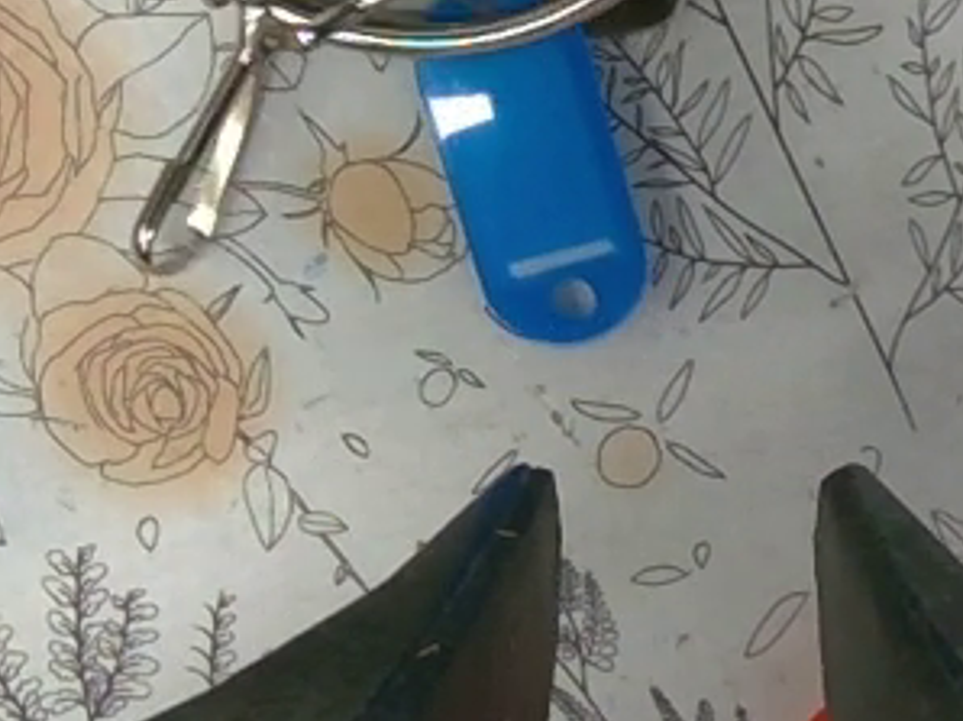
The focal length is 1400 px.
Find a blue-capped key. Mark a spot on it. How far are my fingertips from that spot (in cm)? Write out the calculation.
Where the fingertips would meet: pixel (684, 495), depth ≈ 14.9 cm
Blue-capped key: pixel (512, 105), depth ≈ 17.5 cm
Ahead = object depth - fingertip depth = 17.5 - 14.9 = 2.6 cm
Right of the fingertips ≈ -2.2 cm
Down from the fingertips ≈ -4.6 cm
Distance = sqrt(ahead^2 + right^2 + down^2) = sqrt(2.6^2 + (-2.2)^2 + (-4.6)^2) = 5.7 cm
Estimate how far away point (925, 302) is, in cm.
19.9
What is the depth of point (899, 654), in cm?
9.3
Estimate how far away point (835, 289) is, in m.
0.20
